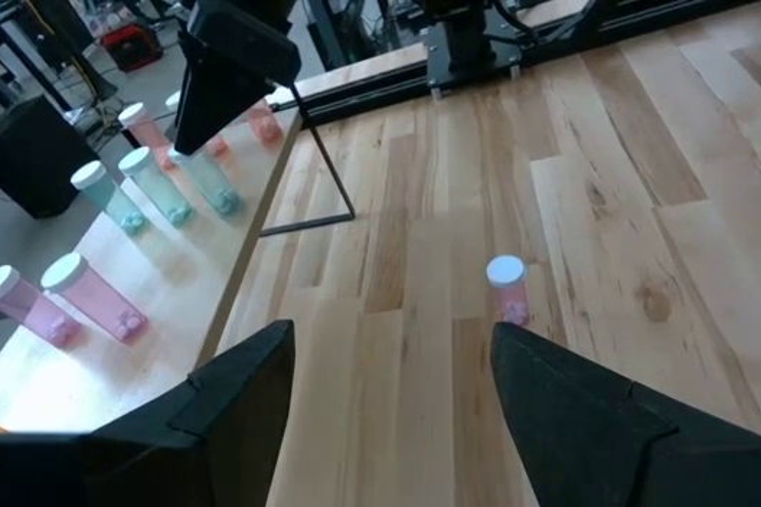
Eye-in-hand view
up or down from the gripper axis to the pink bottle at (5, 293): down
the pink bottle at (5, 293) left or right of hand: left
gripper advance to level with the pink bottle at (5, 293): 17cm
